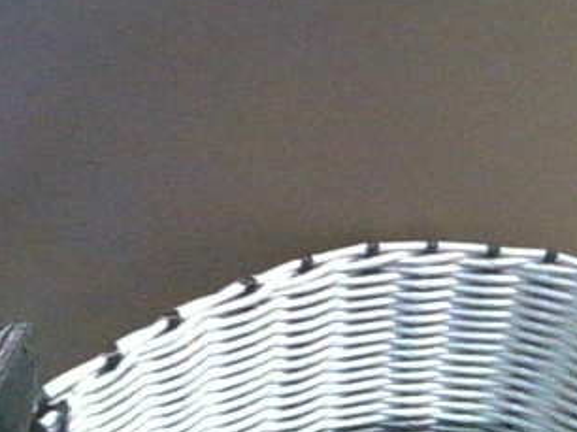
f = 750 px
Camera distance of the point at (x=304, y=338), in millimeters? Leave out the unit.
403

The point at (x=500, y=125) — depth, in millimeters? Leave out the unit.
373

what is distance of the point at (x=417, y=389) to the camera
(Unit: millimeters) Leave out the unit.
442

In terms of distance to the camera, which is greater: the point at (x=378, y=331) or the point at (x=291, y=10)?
point at (x=378, y=331)

